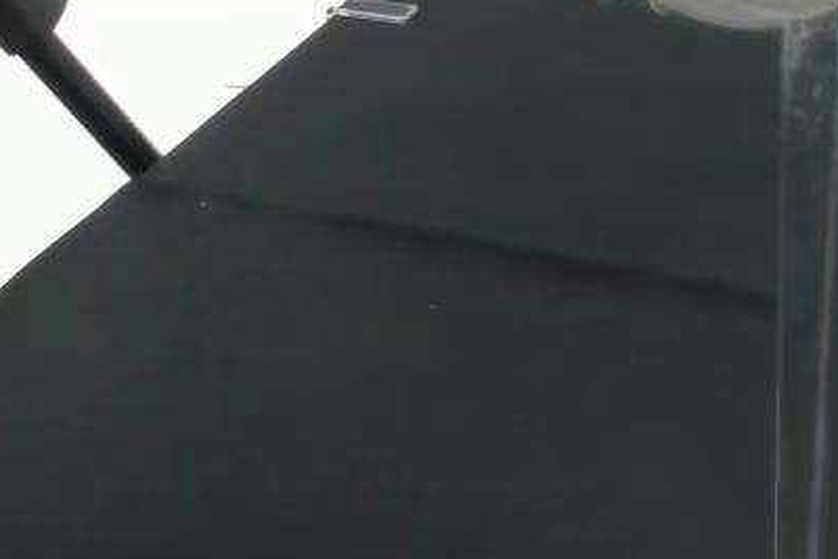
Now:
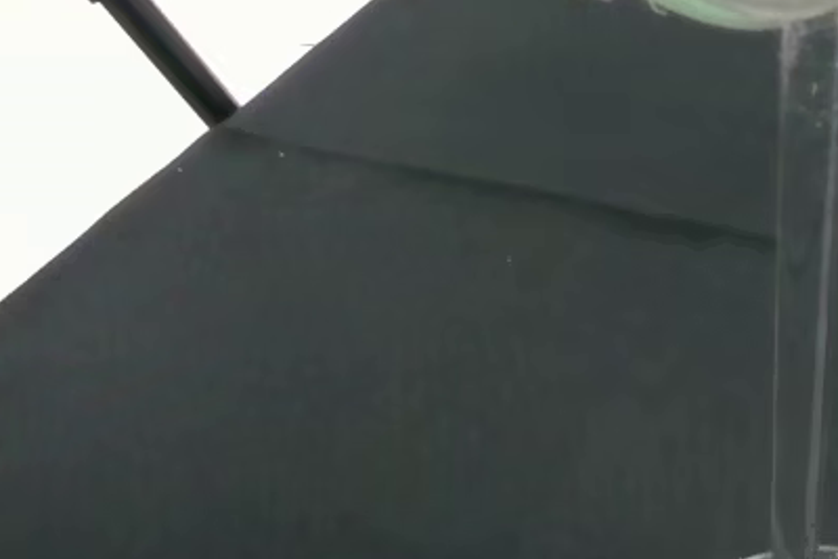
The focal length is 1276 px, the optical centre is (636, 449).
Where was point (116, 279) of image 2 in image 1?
[34, 332]
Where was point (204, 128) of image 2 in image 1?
[124, 180]
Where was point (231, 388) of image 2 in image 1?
[152, 441]
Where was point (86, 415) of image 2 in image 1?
[4, 471]
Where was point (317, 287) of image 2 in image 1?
[239, 338]
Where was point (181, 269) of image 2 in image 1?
[100, 321]
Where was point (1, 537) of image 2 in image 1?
out of view
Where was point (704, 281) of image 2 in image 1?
[626, 326]
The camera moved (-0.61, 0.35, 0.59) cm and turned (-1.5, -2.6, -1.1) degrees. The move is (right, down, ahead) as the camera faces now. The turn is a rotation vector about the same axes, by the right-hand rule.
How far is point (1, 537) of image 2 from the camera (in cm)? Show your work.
In image 1: out of view, so can't triangulate
Depth: about 41.1 cm
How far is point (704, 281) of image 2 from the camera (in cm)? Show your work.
In image 1: (626, 326)
Lens distortion: small
Corrected for the turn = (626, 326) rotated by (1.5, 2.6, 1.1) degrees = (687, 292)
Shift in x = 687 - 704 = -17 px
Pixels from centre = 687 - 636 = 51 px
Depth = (focal length * move right - pixels from centre * move ahead) / shift = (1276 * (-0.61) - 51 * 0.59) / (-17) = (-778.36 - 30.09) / (-17) = -808.45 / (-17) = 47.6 cm
